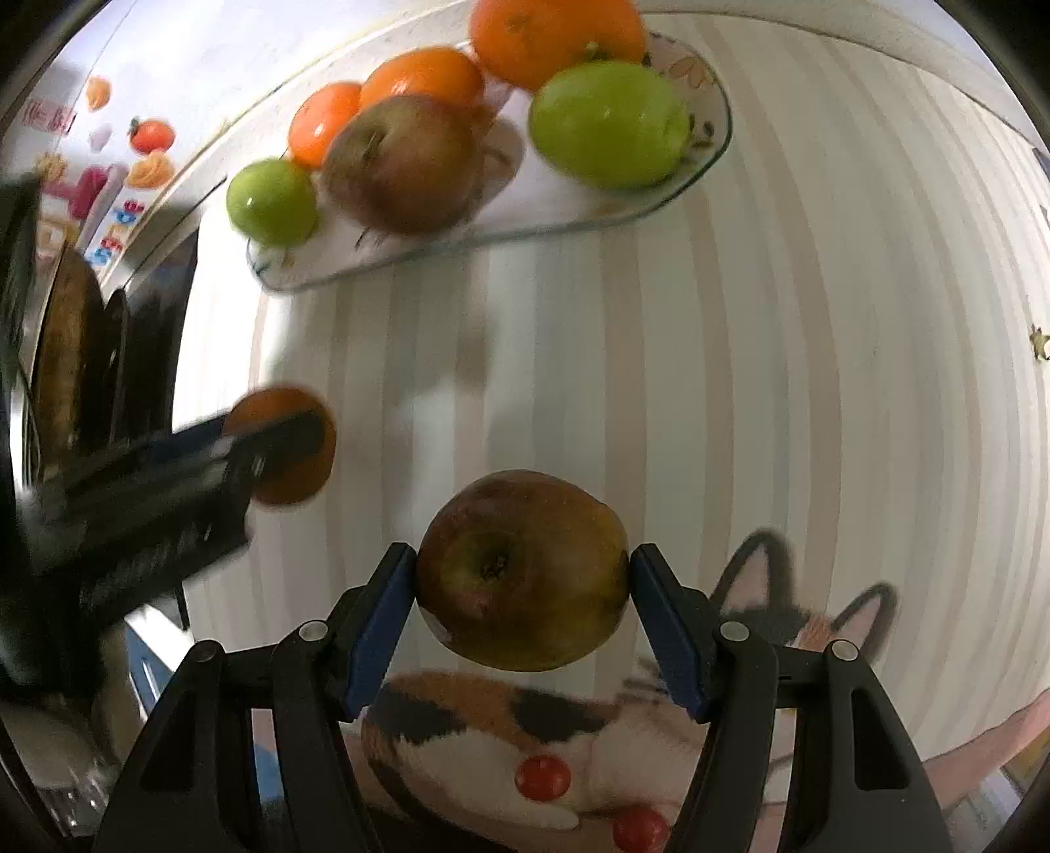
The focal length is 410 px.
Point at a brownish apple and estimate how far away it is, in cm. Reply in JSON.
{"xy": [523, 561], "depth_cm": 9.6}
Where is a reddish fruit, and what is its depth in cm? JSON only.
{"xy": [541, 777], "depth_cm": 13.9}
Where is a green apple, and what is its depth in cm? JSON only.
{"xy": [610, 125], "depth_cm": 10.2}
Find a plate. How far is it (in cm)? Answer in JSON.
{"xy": [523, 199], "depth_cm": 15.6}
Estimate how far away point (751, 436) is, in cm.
13.6
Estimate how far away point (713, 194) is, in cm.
13.8
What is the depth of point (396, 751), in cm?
18.4
